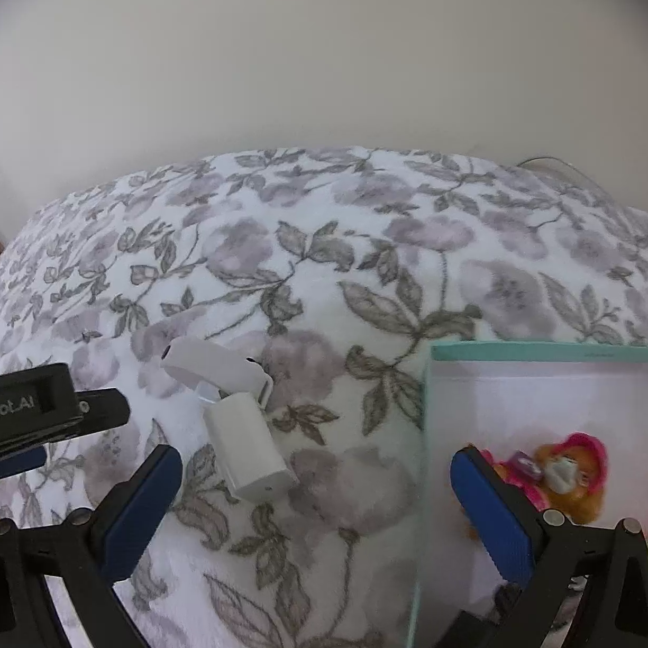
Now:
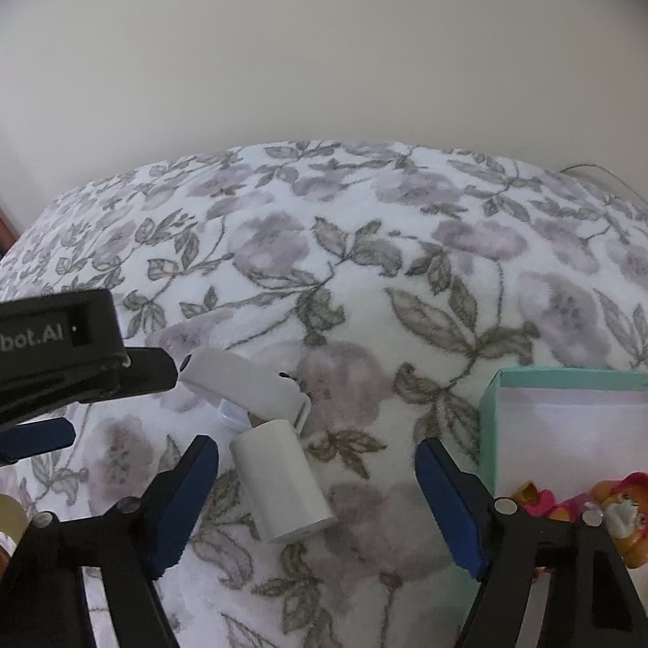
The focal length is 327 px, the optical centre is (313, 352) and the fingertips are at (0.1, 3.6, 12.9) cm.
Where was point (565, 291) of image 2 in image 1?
[508, 275]
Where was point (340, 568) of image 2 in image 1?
[303, 525]
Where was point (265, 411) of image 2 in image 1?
[232, 388]
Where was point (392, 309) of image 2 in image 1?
[344, 299]
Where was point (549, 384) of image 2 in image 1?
[483, 357]
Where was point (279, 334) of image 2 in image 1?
[246, 325]
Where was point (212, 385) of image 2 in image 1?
[191, 369]
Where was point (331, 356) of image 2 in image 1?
[291, 342]
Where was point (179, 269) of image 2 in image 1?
[158, 273]
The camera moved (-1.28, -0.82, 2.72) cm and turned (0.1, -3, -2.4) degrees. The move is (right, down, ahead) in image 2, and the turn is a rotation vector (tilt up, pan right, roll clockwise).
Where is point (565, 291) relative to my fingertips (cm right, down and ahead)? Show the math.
Same point in image 1: (508, 275)
Lens distortion: too large to triangulate
Depth by eye ≈ 16.4 cm
Right of the camera ≈ 16.5 cm
Down from the camera ≈ -4.0 cm
From the fingertips = (right, down, depth) − fingertips = (16.5, -4.0, 16.4) − (0.1, 3.6, 12.9) = (16.4, -7.6, 3.5) cm
Between the fingers? no
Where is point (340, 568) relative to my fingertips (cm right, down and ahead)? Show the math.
Same point in image 1: (303, 525)
Lens distortion: too large to triangulate
Depth by eye ≈ 12.0 cm
Right of the camera ≈ 1.2 cm
Down from the camera ≈ 9.5 cm
From the fingertips = (right, down, depth) − fingertips = (1.2, 9.5, 12.0) − (0.1, 3.6, 12.9) = (1.1, 5.9, -0.9) cm
Between the fingers? no
